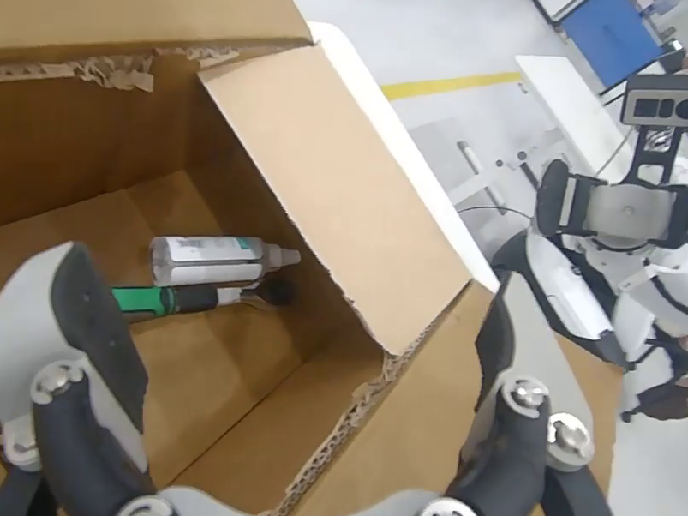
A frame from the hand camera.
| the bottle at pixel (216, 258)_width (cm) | 3.8 |
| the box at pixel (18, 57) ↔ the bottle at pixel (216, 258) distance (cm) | 18.6 |
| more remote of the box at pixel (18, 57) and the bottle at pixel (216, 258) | bottle |
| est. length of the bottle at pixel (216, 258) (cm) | 13.3 |
